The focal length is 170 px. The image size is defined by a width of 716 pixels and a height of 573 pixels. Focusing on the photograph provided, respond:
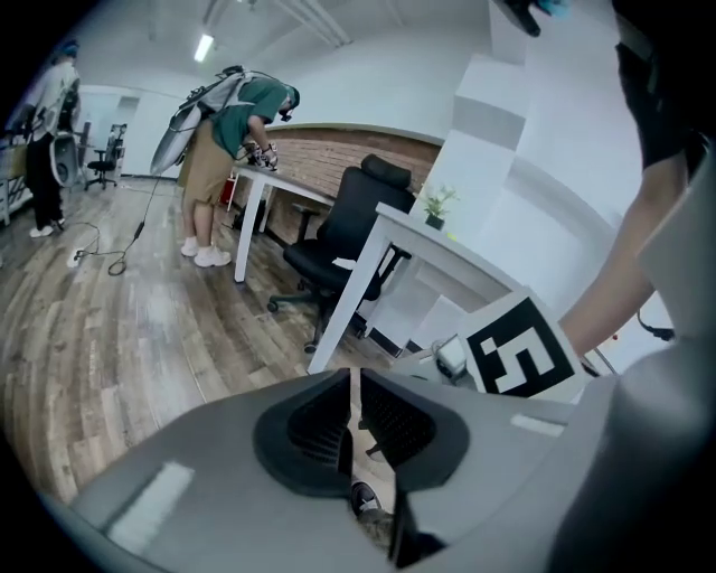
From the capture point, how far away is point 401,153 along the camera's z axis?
3.571 ft

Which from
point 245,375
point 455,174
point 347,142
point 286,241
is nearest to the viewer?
point 245,375

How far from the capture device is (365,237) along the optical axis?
107.5cm

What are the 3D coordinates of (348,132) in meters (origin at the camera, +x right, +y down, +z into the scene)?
(-0.085, -1.466, 1.266)

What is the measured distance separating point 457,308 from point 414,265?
452 millimetres

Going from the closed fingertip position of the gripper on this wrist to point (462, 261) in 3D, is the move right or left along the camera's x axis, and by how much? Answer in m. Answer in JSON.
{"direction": "right", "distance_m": 0.241}

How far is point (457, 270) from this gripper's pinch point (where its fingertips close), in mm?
370

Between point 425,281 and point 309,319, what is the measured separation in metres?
0.81

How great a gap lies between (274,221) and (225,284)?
50.53 inches

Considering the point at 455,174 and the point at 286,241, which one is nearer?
the point at 455,174

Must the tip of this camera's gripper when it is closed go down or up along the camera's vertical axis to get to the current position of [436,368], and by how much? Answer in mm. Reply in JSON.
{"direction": "down", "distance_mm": 27}

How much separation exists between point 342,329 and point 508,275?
537 millimetres

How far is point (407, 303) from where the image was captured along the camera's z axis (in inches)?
39.59

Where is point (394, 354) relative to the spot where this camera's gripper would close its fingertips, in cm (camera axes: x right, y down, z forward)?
(24.5, 40.4, 99.6)

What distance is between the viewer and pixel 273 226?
195.0 cm

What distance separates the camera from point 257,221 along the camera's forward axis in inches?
76.49

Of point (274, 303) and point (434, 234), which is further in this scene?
point (274, 303)

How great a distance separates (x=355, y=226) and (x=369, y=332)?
734mm

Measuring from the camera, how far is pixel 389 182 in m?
1.03

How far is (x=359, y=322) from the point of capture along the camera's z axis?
3.686ft

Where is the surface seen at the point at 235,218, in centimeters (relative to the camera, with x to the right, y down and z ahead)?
(-154.9, -87.8, 179.4)

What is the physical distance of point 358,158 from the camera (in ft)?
4.17

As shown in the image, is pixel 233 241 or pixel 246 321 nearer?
pixel 246 321

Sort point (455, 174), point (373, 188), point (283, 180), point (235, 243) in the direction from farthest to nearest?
point (235, 243) → point (373, 188) → point (283, 180) → point (455, 174)

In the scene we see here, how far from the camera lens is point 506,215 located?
806 mm

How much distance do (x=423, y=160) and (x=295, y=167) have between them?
1.43m

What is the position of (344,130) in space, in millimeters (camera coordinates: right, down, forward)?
(-130, -1521, 1283)
